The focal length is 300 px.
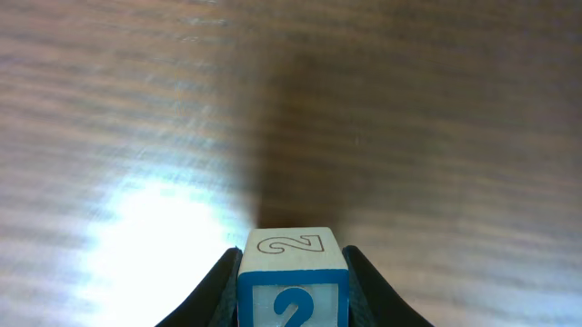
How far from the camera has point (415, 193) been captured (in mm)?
115

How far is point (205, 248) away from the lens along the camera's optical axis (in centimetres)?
11.5

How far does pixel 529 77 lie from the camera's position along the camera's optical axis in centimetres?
10.8

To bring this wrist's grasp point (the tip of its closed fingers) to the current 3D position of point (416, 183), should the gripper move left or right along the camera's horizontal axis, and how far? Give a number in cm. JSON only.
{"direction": "right", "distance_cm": 5.0}

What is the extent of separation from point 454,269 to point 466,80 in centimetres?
7.7

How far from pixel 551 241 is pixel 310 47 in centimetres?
12.9

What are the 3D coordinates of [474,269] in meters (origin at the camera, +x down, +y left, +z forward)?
(0.046, -0.079, 0.125)

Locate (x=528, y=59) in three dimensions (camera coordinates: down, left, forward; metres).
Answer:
(-0.037, -0.087, 0.106)

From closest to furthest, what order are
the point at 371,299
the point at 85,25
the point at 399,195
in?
the point at 371,299 < the point at 85,25 < the point at 399,195

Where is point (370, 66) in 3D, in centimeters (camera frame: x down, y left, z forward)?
(-3.4, -2.9, 10.3)

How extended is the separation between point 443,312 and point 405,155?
7.5cm

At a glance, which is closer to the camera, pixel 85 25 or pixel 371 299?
pixel 371 299

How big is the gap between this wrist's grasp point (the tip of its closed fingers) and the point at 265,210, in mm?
26

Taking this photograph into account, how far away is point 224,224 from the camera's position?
113 mm

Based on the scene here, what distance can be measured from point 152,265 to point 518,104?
15.3 centimetres

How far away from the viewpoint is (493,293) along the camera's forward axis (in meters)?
0.128

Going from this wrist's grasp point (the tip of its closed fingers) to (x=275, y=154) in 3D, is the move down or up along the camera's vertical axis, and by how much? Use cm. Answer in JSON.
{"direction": "up", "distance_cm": 3.8}

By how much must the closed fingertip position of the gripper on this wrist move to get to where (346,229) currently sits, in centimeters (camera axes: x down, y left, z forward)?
(-0.8, -2.3, 2.2)

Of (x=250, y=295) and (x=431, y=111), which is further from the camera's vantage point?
(x=431, y=111)

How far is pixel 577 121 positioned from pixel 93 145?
181 millimetres

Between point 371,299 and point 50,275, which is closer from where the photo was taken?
point 371,299

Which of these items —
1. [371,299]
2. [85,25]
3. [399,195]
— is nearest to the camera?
[371,299]

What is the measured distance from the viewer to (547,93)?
0.358 feet

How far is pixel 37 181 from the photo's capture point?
0.345 ft

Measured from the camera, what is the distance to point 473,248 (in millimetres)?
122

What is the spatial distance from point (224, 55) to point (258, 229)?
0.061m

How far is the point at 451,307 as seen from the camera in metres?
0.129
